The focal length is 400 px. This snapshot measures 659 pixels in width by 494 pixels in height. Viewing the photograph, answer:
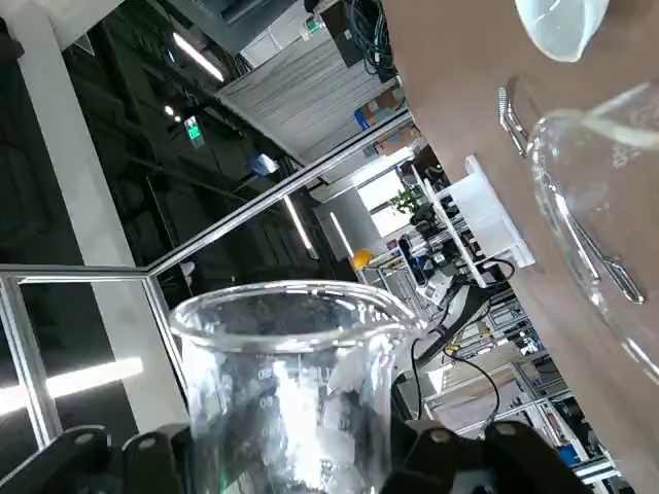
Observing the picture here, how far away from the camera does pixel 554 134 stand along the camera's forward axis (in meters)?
0.340

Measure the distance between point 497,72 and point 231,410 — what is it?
406mm

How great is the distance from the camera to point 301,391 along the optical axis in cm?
11.7

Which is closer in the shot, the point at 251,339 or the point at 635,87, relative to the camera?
the point at 251,339

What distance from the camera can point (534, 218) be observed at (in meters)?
0.542

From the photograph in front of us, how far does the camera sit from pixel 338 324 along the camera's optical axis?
0.536 feet

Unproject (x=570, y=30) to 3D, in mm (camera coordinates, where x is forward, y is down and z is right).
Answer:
(207, -114, 125)

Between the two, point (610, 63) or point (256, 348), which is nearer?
point (256, 348)

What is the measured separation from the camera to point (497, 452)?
11.0 cm

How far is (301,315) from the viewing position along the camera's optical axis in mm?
168

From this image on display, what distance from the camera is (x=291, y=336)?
0.375 feet

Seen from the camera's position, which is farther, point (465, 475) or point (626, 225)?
point (626, 225)

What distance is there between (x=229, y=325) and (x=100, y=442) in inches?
2.19

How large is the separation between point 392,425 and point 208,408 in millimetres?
60

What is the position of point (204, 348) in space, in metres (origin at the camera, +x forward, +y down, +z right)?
(0.120, 0.030, -0.038)

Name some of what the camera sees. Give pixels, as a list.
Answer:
- small clear beaker [293, 382]

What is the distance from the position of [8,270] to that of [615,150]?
1.314 metres

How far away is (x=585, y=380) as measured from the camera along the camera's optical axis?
2.648ft
